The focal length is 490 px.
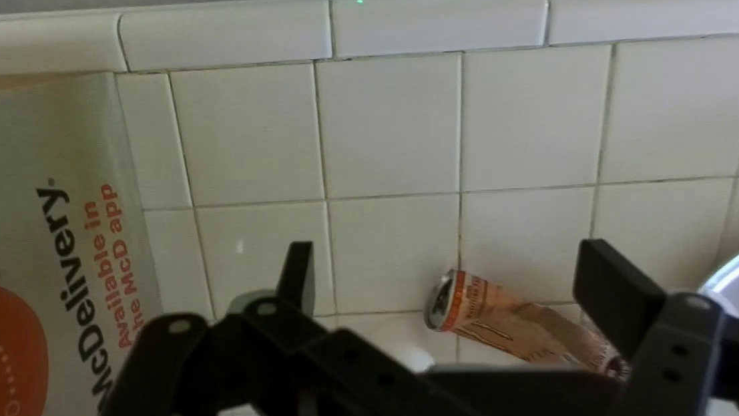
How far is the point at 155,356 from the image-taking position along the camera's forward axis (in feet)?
0.320

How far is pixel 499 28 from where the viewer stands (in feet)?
1.177

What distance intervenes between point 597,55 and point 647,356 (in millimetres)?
334

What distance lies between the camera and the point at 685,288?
1.470 feet

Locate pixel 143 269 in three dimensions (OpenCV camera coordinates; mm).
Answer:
(-190, 52, 408)

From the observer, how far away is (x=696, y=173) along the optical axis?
16.03 inches

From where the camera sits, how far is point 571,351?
0.411 meters

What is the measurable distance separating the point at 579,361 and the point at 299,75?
1.063ft

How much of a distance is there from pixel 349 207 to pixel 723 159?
1.002 feet

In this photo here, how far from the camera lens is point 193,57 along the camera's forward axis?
1.183 ft

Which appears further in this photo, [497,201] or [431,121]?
[497,201]

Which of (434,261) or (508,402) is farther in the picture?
(434,261)

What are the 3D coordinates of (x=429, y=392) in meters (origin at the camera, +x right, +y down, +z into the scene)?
(0.010, 0.030, 0.080)

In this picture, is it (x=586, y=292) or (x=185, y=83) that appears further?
(x=185, y=83)

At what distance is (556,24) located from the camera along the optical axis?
0.359m

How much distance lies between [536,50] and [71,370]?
394 millimetres

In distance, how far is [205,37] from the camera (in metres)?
0.355

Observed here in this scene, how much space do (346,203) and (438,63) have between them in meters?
0.133

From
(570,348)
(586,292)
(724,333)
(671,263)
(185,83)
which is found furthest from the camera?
(671,263)

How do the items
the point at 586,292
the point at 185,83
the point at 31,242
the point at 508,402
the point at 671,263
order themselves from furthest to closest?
the point at 671,263
the point at 185,83
the point at 31,242
the point at 586,292
the point at 508,402

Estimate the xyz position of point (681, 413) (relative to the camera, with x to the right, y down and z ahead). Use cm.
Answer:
(4.7, 3.1, 7.6)

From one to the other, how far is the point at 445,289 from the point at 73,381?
0.278 meters

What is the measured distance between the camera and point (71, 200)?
12.49 inches
